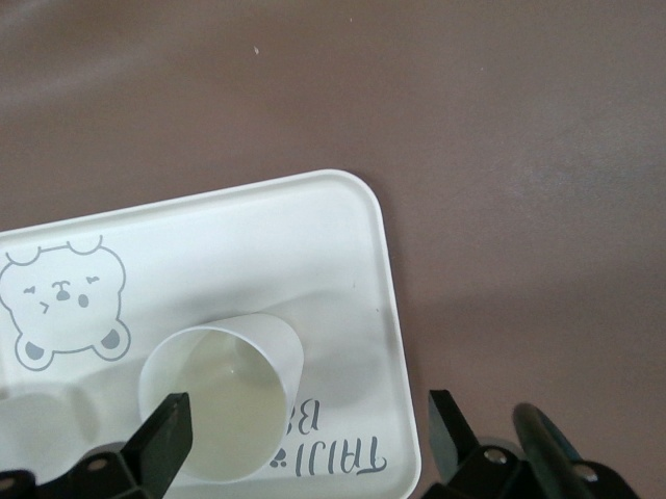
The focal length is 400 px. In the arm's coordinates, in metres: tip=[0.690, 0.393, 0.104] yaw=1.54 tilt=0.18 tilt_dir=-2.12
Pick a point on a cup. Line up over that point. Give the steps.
Cup: at (236, 364)
Where the gripper would land: (341, 336)
Offset right in the picture ≈ -0.071 m
Offset up in the picture ≈ -0.019 m
Picture right, in the arm's axes = (cos(yaw), sin(yaw)) = (cos(1.54), sin(1.54)) = (0.031, 1.000)
Picture up, in the arm's axes = (-sin(yaw), cos(yaw)) = (-1.000, 0.031)
Move = offset right · picture right + offset up · picture up = -0.071 · (0.031, 1.000) + (-0.019) · (-1.000, 0.031) = (0.017, -0.072) m
Goal = tip + move = (0.690, 0.393) + (0.017, -0.072) = (0.707, 0.321) m
Distance to move = √(0.017² + (-0.072)²) = 0.074 m
Lined up already (within 0.02 m)? 0.074 ≥ 0.02, so no
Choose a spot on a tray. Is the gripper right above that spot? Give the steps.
Tray: at (98, 286)
Where the gripper would land: (341, 336)
Offset right in the picture ≈ -0.175 m
Offset up in the picture ≈ 0.033 m
Picture right, in the arm's axes = (cos(yaw), sin(yaw)) = (cos(1.54), sin(1.54)) = (0.031, 1.000)
Picture up, in the arm's axes = (-sin(yaw), cos(yaw)) = (-1.000, 0.031)
Move = offset right · picture right + offset up · picture up = -0.175 · (0.031, 1.000) + 0.033 · (-1.000, 0.031) = (-0.038, -0.174) m
Goal = tip + move = (0.690, 0.393) + (-0.038, -0.174) = (0.652, 0.219) m
Distance to move = √((-0.038)² + (-0.174)²) = 0.178 m
Lined up (within 0.02 m)? 0.178 ≥ 0.02, so no
